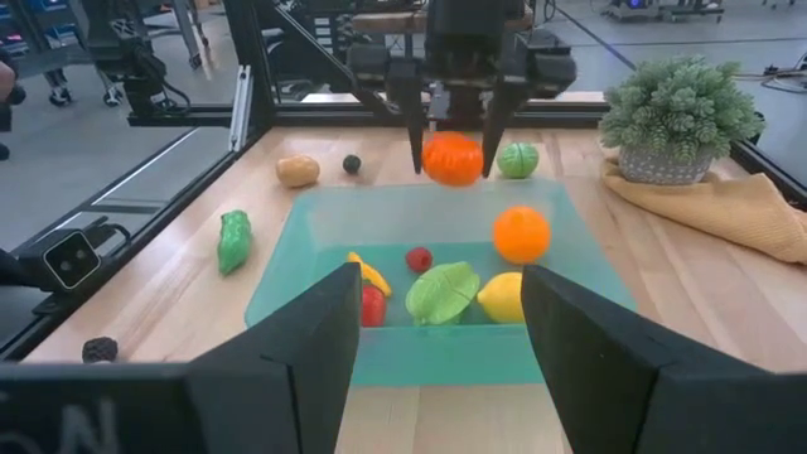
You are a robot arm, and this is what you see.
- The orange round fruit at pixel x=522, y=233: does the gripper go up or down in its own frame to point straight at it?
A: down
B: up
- A
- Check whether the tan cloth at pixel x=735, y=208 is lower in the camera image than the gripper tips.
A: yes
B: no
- B
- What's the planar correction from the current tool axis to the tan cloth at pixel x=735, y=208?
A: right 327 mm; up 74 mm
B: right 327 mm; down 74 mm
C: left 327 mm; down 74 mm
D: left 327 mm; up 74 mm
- B
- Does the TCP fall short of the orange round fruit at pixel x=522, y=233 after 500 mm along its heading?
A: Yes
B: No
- B
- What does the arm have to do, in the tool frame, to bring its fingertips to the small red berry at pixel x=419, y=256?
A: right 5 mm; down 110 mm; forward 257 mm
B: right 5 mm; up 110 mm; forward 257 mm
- A
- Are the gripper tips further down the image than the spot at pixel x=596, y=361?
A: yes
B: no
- B
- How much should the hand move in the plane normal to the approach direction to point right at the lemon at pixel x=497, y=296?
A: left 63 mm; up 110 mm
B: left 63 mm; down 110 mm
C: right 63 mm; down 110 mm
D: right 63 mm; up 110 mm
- C
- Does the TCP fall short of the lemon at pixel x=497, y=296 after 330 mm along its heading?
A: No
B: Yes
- A
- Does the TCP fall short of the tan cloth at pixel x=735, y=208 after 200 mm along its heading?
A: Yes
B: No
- A
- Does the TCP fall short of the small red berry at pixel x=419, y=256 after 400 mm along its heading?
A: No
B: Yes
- A
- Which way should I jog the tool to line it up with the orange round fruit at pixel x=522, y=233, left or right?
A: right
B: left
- A
